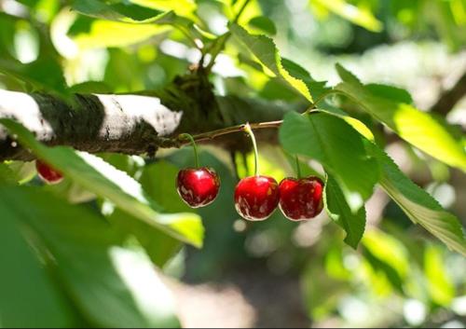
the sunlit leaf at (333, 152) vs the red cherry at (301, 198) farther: red cherry
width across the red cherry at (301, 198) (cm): 2
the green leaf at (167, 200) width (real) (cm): 5
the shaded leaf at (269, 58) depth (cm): 53
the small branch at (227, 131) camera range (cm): 56
